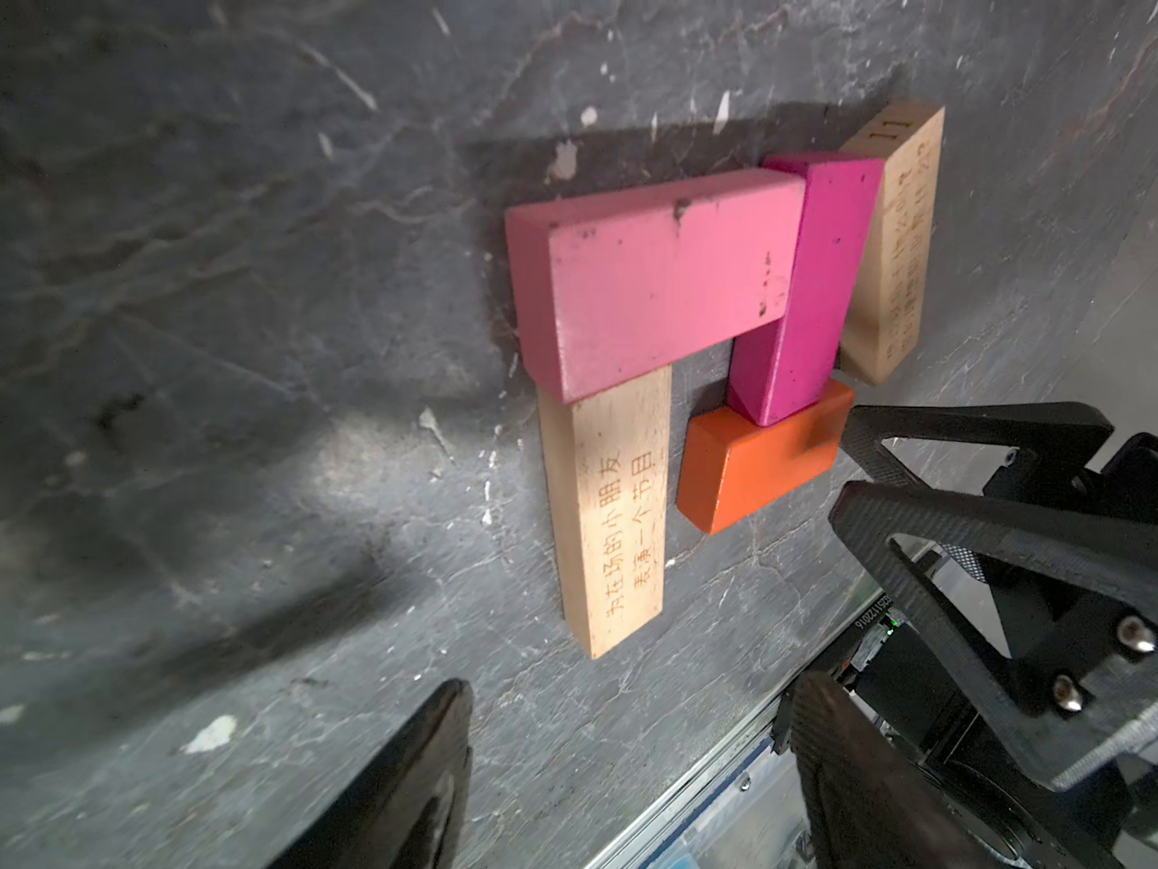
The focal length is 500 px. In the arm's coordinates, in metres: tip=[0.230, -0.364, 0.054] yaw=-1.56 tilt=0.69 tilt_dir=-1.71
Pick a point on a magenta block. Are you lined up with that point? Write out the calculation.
Magenta block: pixel (803, 286)
Where the gripper would land, going straight down: (528, 575)
Gap right in the picture ~ 0.070 m
Gap up in the picture ~ 0.057 m
Picture right, in the arm's axes = (cos(yaw), sin(yaw)) = (cos(-1.56), sin(-1.56)) = (0.011, -1.000)
Picture up, in the arm's axes = (-sin(yaw), cos(yaw)) = (1.000, 0.011)
Move = gap right * picture right + gap up * picture up = 0.070 * (0.011, -1.000) + 0.057 * (1.000, 0.011) = (0.058, -0.069) m
Goal = tip + move = (0.230, -0.364) + (0.058, -0.069) = (0.288, -0.433) m
Distance to move = sqrt(0.058**2 + (-0.069)**2) = 0.090 m
Lined up (within 0.02 m)? 0.090 >= 0.02, so no
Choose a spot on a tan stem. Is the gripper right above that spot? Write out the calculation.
Tan stem: pixel (611, 512)
Where the gripper would land, going straight down: (528, 575)
Gap right in the picture ~ 0.015 m
Gap up in the picture ~ 0.021 m
Picture right, in the arm's axes = (cos(yaw), sin(yaw)) = (cos(-1.56), sin(-1.56)) = (0.011, -1.000)
Picture up, in the arm's axes = (-sin(yaw), cos(yaw)) = (1.000, 0.011)
Move = gap right * picture right + gap up * picture up = 0.015 * (0.011, -1.000) + 0.021 * (1.000, 0.011) = (0.021, -0.015) m
Goal = tip + move = (0.230, -0.364) + (0.021, -0.015) = (0.251, -0.379) m
Distance to move = sqrt(0.021**2 + (-0.015)**2) = 0.026 m
Lined up (within 0.02 m)? 0.026 >= 0.02, so no
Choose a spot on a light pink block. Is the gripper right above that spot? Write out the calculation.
Light pink block: pixel (657, 271)
Where the gripper would land, going straight down: (528, 575)
Gap right in the picture ~ 0.025 m
Gap up in the picture ~ 0.069 m
Picture right, in the arm's axes = (cos(yaw), sin(yaw)) = (cos(-1.56), sin(-1.56)) = (0.011, -1.000)
Picture up, in the arm's axes = (-sin(yaw), cos(yaw)) = (1.000, 0.011)
Move = gap right * picture right + gap up * picture up = 0.025 * (0.011, -1.000) + 0.069 * (1.000, 0.011) = (0.069, -0.024) m
Goal = tip + move = (0.230, -0.364) + (0.069, -0.024) = (0.299, -0.388) m
Distance to move = sqrt(0.069**2 + (-0.024)**2) = 0.073 m
Lined up (within 0.02 m)? 0.073 >= 0.02, so no
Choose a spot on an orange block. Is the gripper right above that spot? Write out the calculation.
Orange block: pixel (758, 458)
Where the gripper would land, going straight down: (528, 575)
Gap right in the picture ~ 0.063 m
Gap up in the picture ~ 0.014 m
Picture right, in the arm's axes = (cos(yaw), sin(yaw)) = (cos(-1.56), sin(-1.56)) = (0.011, -1.000)
Picture up, in the arm's axes = (-sin(yaw), cos(yaw)) = (1.000, 0.011)
Move = gap right * picture right + gap up * picture up = 0.063 * (0.011, -1.000) + 0.014 * (1.000, 0.011) = (0.015, -0.063) m
Goal = tip + move = (0.230, -0.364) + (0.015, -0.063) = (0.245, -0.427) m
Distance to move = sqrt(0.015**2 + (-0.063)**2) = 0.065 m
Lined up (within 0.02 m)? 0.065 >= 0.02, so no
